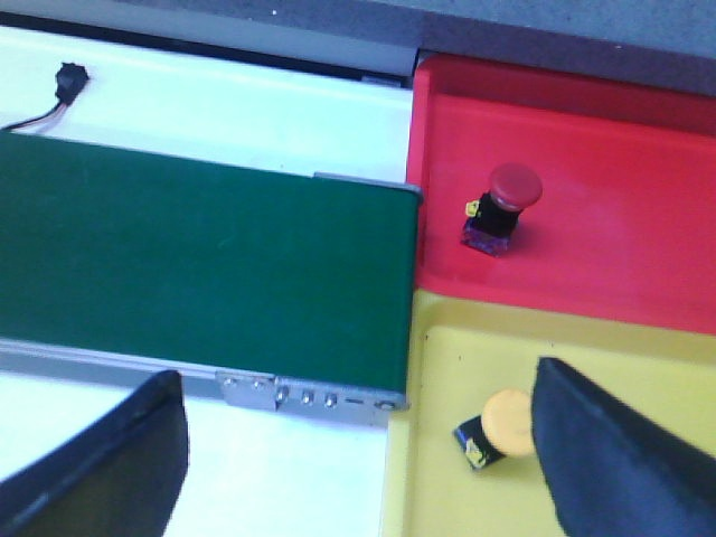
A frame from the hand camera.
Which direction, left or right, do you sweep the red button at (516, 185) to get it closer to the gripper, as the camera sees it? left
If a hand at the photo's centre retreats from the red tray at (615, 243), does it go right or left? left
